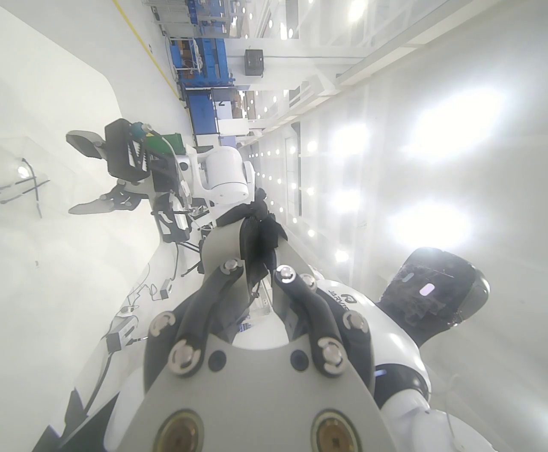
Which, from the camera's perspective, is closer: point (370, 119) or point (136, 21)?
point (136, 21)

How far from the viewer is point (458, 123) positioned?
2.81 metres

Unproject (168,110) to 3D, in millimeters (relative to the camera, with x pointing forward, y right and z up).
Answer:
(3693, -1845, 2197)

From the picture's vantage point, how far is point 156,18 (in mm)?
3641

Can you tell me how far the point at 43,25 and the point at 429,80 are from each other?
453.6 cm

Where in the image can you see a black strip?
(259, 244)

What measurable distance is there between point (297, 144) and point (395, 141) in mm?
3025

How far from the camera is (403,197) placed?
357.9 centimetres

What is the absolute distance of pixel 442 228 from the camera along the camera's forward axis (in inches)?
123.48

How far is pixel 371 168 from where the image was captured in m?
4.04

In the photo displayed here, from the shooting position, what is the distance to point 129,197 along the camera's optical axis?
12.31 inches

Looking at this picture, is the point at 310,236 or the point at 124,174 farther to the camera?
the point at 310,236

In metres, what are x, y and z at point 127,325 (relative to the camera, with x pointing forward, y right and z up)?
(1.514, -1.078, -0.796)

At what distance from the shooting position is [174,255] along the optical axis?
9.735 feet

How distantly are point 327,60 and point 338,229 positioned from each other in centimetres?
393.5

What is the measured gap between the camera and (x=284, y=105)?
5787 millimetres

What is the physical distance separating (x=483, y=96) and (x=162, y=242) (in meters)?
4.77

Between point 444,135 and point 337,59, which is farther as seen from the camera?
point 337,59
